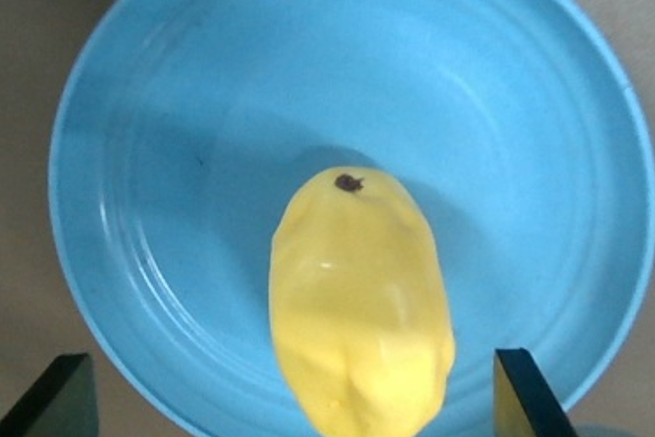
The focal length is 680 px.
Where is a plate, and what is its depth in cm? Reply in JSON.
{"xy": [308, 39], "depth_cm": 22.6}
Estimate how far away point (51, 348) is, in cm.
27.1
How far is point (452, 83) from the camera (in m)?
0.223
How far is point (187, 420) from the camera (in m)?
0.246
